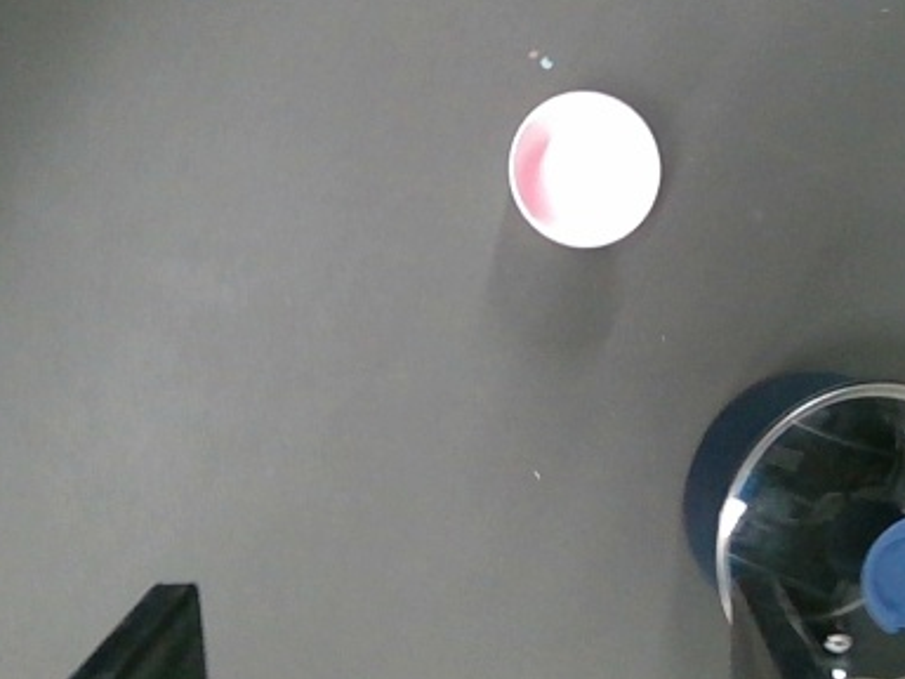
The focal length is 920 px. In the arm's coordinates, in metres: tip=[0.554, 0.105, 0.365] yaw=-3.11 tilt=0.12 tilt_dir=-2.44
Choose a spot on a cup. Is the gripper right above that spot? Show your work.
Cup: pixel (588, 170)
Going straight down, the gripper lands at: (452, 395)
Error right in the image ≈ 0.069 m
Error up in the image ≈ 0.119 m
Image right, in the arm's axes = (cos(yaw), sin(yaw)) = (cos(-3.11), sin(-3.11)) = (-1.000, -0.032)
Image up, in the arm's axes = (-sin(yaw), cos(yaw)) = (0.032, -1.000)
Move = error right * image right + error up * image up = 0.069 * (-1.000, -0.032) + 0.119 * (0.032, -1.000) = (-0.065, -0.121) m
New position = tip + move = (0.554, 0.105) + (-0.065, -0.121) = (0.489, -0.016) m
Distance to move = sqrt((-0.065)^2 + (-0.121)^2) = 0.137 m
Lined up (within 0.02 m)? 0.137 >= 0.02, so no
